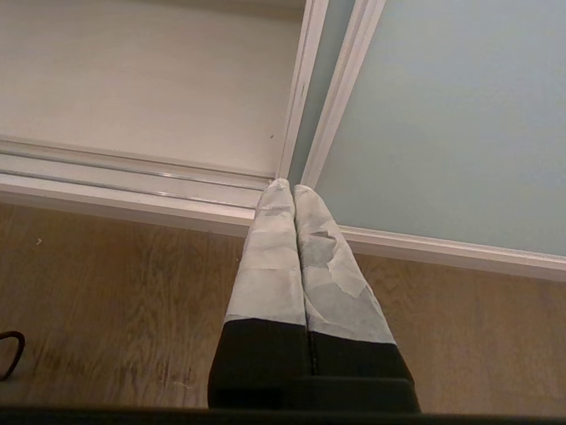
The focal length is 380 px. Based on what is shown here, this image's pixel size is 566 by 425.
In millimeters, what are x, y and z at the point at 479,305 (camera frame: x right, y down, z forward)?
(377, 180, 760)

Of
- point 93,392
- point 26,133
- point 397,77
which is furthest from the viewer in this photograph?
point 26,133

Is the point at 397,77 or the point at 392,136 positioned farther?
the point at 392,136

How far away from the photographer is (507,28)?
14.20 inches

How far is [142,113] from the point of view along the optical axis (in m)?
0.770

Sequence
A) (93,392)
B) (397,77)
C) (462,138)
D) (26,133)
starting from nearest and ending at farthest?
(397,77) < (462,138) < (93,392) < (26,133)

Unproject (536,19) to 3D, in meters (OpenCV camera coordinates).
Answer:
(0.225, -0.172, 0.355)

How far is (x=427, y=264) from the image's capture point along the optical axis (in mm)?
788

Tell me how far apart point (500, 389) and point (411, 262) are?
0.861 ft

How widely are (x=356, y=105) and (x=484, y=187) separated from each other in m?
0.276

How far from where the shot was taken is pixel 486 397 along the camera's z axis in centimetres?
68.6

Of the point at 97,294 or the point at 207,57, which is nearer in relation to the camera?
the point at 97,294

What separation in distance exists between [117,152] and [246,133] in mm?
261

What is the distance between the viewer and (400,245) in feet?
2.528

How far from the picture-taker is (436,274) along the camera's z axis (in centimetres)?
77.8

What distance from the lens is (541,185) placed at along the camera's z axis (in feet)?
1.909

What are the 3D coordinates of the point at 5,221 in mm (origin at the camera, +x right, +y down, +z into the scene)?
(-544, 18, 702)

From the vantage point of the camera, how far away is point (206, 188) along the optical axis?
725mm

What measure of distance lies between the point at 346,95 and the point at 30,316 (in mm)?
639

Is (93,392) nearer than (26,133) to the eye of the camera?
Yes

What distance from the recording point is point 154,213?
0.719 meters

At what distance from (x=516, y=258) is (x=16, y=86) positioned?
1.083 metres

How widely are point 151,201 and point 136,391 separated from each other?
1.088ft
